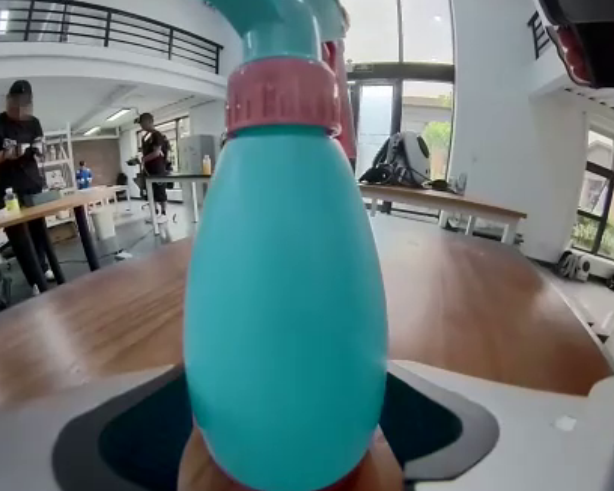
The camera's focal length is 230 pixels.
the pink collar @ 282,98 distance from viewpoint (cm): 7.1
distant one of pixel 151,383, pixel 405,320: pixel 405,320
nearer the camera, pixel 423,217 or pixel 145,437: pixel 145,437
